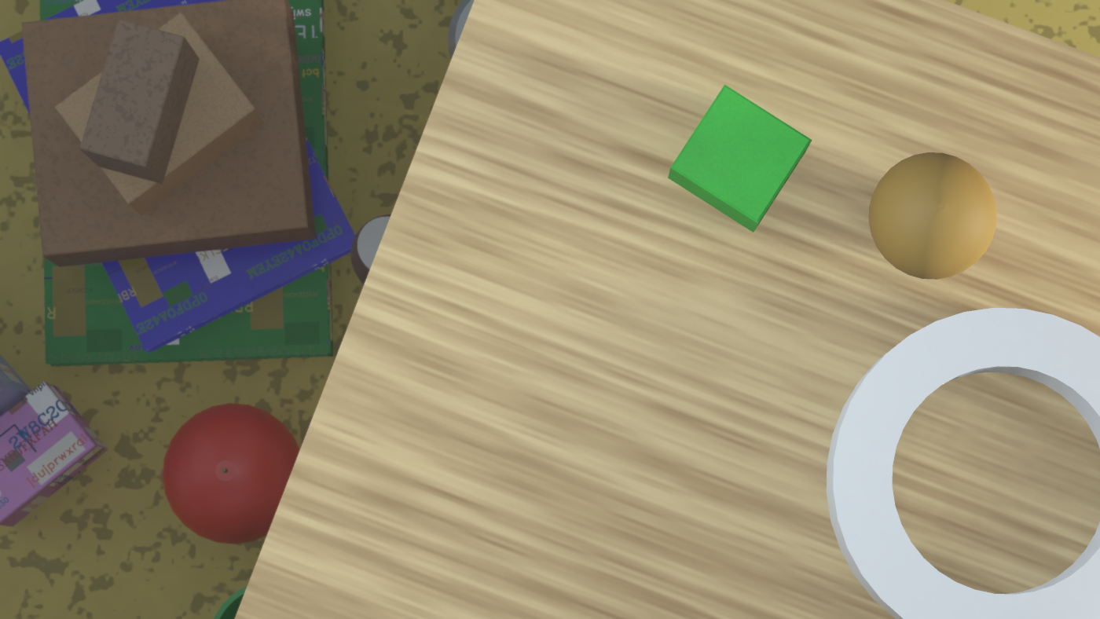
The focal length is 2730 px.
> distance from the ball at 933,215 to the block at 738,158 (cm)?
6.9
> I want to know how far point 53,485 is from the camera. Measure in cm.
151.1
> How far away does the ball at 933,215 sit from the point where this was shot (cm)?
89.8
> Please report the distance between the lens and point 90,203. Measure in cm.
147.3
> Camera-to-box at 214,199 range (cm)?
147.2
> Distance of point 53,485 relative to the box at 214,199 (cm)?
18.7
> Depth to the block at 738,158, please. Measure in cm.
91.9
> Kindly provide the distance between point 893,470 and point 742,500. Measure in cm.
5.3
